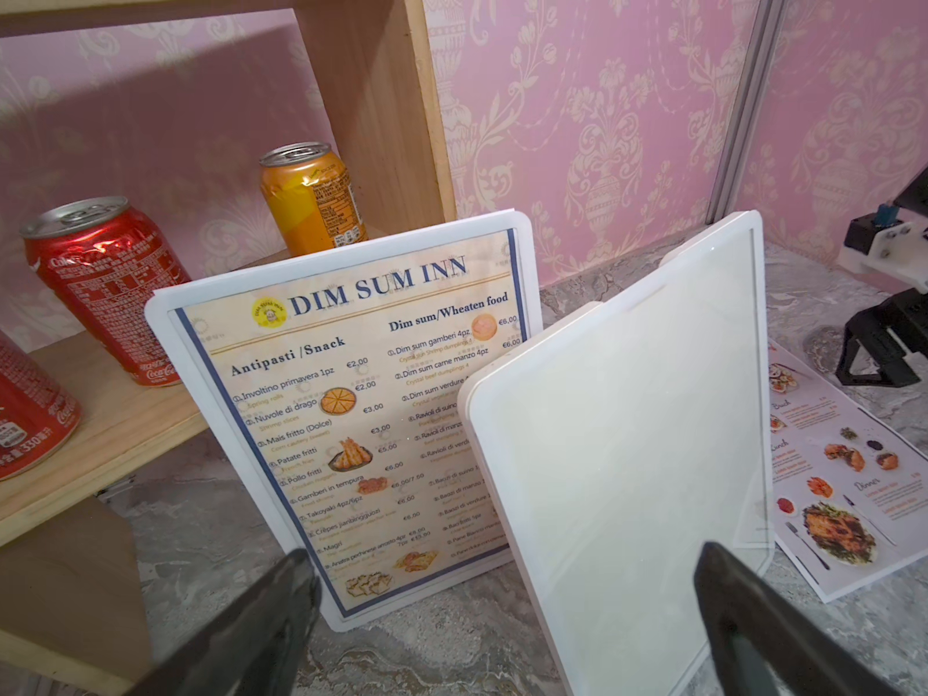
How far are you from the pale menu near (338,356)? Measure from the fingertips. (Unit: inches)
Approx. 7.9 in.
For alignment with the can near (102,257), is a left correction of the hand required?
Yep.
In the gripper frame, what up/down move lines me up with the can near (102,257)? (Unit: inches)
Up by 1.0 in.
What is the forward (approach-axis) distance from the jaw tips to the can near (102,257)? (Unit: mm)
Approx. 166 mm.
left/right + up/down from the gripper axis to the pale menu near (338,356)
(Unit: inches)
Left by 4.3 in, then down by 1.4 in.
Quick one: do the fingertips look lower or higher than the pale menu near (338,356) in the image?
Lower.
